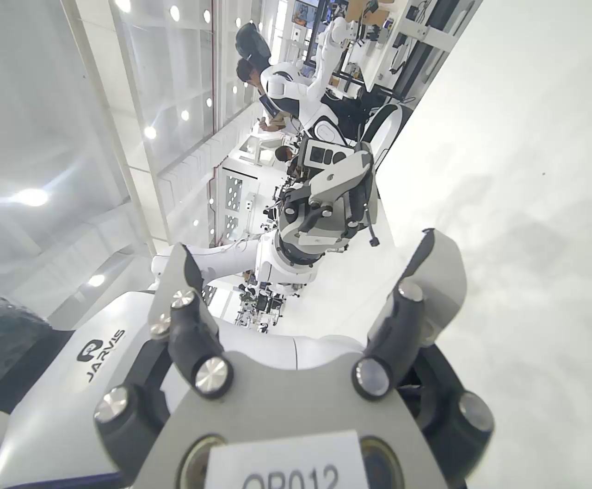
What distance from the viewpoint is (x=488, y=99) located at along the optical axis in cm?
26.9

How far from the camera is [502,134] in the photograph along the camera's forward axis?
23.7cm

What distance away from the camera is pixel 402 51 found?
7.485 ft

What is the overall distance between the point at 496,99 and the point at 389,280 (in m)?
1.437

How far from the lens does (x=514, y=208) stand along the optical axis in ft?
0.671

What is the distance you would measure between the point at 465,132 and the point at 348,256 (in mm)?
2215

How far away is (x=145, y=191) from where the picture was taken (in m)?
3.828

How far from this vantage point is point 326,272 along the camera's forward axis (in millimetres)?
3114

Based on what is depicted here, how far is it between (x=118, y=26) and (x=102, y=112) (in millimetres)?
1088

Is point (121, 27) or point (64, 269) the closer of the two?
point (121, 27)

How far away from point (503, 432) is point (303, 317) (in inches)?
148.29

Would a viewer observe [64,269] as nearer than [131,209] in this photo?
Yes

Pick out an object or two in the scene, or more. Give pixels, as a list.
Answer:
- zip tie (371, 226)

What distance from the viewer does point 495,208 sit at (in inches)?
8.75

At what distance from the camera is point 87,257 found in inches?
134.92

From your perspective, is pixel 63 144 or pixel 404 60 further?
pixel 63 144

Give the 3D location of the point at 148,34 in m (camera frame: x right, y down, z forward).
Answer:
(-2.249, -2.932, 3.031)

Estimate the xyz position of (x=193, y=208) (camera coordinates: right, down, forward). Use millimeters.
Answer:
(-2790, -655, 5428)
